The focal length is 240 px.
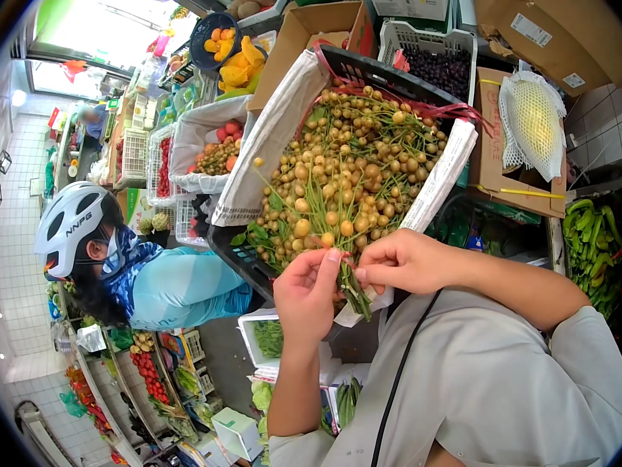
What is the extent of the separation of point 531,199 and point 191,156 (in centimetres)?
146.6

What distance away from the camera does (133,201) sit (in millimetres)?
1908

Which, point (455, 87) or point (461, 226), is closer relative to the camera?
point (455, 87)

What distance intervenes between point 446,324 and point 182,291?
0.51 metres

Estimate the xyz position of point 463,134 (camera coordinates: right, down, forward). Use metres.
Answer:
(0.234, -0.155, 0.293)

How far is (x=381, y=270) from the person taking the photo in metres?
0.27

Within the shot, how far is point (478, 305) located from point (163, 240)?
3.122 feet

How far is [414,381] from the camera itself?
22.1 centimetres

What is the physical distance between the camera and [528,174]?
56.1 centimetres

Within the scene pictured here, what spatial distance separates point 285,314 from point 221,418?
9.235 ft

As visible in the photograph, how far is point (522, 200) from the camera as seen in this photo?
1.749 feet

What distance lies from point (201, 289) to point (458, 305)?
530 millimetres

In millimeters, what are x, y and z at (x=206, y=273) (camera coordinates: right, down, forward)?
(-254, 95, 534)

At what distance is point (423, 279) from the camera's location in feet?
0.83

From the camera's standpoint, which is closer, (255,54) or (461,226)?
(255,54)

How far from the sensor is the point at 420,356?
0.807 feet

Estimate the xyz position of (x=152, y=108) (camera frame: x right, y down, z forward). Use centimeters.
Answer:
(-193.0, -148.7, 210.7)

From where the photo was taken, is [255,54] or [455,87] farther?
[255,54]

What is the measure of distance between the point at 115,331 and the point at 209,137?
2540 millimetres

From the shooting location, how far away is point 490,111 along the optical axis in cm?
55.8

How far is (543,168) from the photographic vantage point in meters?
0.44

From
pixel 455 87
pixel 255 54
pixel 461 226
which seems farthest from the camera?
pixel 461 226

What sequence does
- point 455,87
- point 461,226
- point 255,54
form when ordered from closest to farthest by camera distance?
point 455,87, point 255,54, point 461,226
